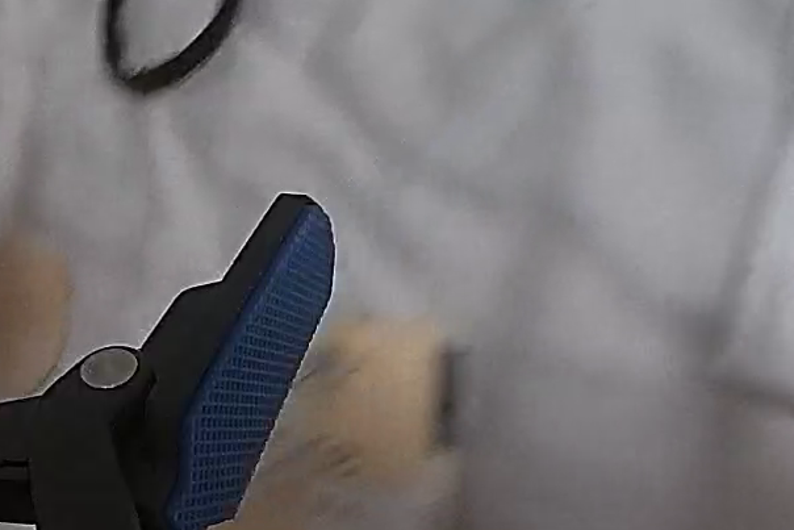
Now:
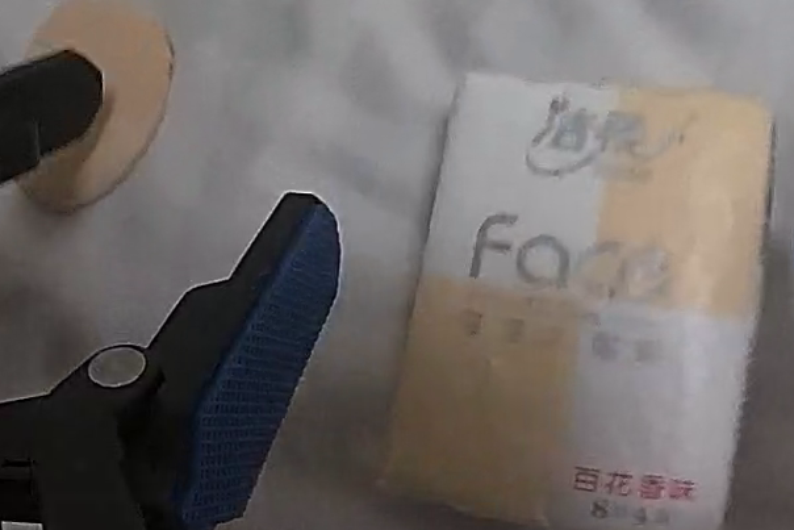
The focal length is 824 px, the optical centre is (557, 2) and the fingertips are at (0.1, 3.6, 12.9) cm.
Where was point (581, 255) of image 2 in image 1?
[300, 445]
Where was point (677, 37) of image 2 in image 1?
[394, 268]
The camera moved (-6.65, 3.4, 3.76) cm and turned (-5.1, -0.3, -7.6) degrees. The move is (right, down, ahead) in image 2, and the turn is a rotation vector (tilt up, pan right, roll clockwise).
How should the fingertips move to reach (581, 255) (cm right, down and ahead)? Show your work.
Same point in image 1: (300, 445)
Lens distortion: too large to triangulate
Depth by eye ≈ 12.6 cm
Right of the camera = (x - centre x) * depth / focal length = (581 - 557) * 12.6 / 824 = 0.4 cm
Down from the camera = (y - centre y) * depth / focal length = (255 - 2) * 12.6 / 824 = 3.9 cm
From the fingertips = (right, down, depth) - fingertips = (0.4, 3.9, 12.6) - (0.1, 3.6, 12.9) = (0.3, 0.3, -0.3) cm
Between the fingers? yes
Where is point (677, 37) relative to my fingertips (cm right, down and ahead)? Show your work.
Same point in image 1: (394, 268)
Lens distortion: small
Corrected for the turn = (394, 268) rotated by (5.1, 0.3, 7.6) degrees = (374, 166)
Parallax in x = 374 - 677 = -303 px
Pixels from centre = 374 - 557 = -183 px
Depth = (focal length * move right - pixels from centre * move ahead) / parallax = (824 * (-6.65) - (-183) * 3.76) / (-303) = (-5479.6 - (-688.08)) / (-303) = -4791.52 / (-303) = 15.8 cm
Right of the camera = (x - centre x) * depth / focal length = (677 - 557) * 15.8 / 824 = 2.3 cm
Down from the camera = (y - centre y) * depth / focal length = (37 - 2) * 15.8 / 824 = 0.7 cm
From the fingertips = (right, down, depth) - fingertips = (2.3, 0.7, 15.8) - (0.1, 3.6, 12.9) = (2.2, -2.9, 2.9) cm
Between the fingers? no
